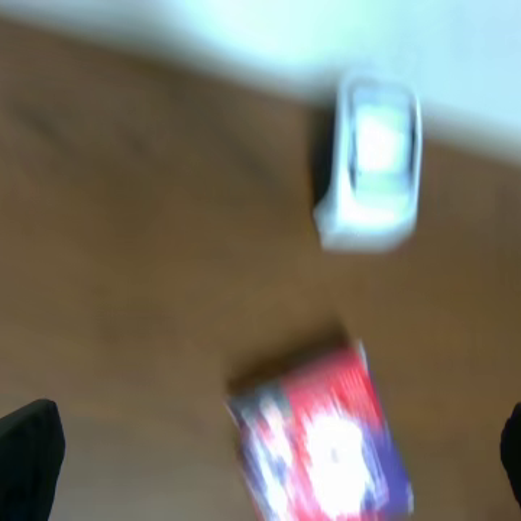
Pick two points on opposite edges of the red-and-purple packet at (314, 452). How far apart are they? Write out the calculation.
Actual size: about 12.7 cm
Endpoints: (247, 477), (387, 427)
Size in pixels = sqrt((387 - 247)^2 + (477 - 427)^2) = 149 px
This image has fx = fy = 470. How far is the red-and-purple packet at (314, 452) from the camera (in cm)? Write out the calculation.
Distance from the camera = focal length * actual size / size in pixels = 470 * 12.7 / 149 = 40.1 cm
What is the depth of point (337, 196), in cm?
44.0
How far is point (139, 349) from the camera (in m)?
0.401
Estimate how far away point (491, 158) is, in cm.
64.2
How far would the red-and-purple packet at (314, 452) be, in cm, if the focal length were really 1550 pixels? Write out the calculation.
Distance from the camera = focal length * actual size / size in pixels = 1550 * 12.7 / 149 = 132.1 cm
